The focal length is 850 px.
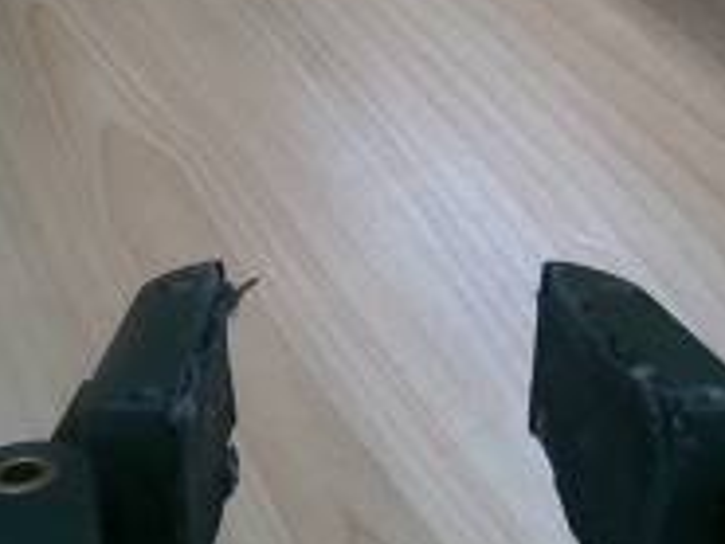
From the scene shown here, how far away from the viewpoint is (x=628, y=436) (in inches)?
3.24

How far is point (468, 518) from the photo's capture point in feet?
0.577

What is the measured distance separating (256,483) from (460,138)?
9.9 cm

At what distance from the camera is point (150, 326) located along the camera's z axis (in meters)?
0.088

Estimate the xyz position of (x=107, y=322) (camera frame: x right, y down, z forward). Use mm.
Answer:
(-63, 13, 206)

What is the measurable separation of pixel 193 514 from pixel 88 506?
0.013m

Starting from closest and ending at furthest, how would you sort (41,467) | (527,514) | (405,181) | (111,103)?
(41,467), (527,514), (405,181), (111,103)

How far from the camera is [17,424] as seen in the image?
0.197 m

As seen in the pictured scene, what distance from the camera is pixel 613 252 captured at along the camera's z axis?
19.9cm

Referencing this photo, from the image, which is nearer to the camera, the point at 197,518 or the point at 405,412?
the point at 197,518

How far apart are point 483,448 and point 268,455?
47mm

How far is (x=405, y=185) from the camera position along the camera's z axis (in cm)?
21.3

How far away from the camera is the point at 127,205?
0.221 metres

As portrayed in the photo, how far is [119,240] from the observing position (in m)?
0.216

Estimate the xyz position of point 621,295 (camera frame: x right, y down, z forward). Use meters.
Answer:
(0.029, 0.003, 0.098)

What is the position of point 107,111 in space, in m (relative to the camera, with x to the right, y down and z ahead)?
(-0.072, -0.045, 0.236)

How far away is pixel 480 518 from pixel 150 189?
11.7 centimetres

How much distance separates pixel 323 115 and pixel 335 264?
1.75 inches

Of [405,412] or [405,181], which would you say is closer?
[405,412]

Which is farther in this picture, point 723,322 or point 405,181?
point 405,181

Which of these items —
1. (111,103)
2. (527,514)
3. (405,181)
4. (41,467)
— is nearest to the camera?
(41,467)

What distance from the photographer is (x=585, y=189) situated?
20.7cm

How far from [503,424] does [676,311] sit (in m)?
0.046
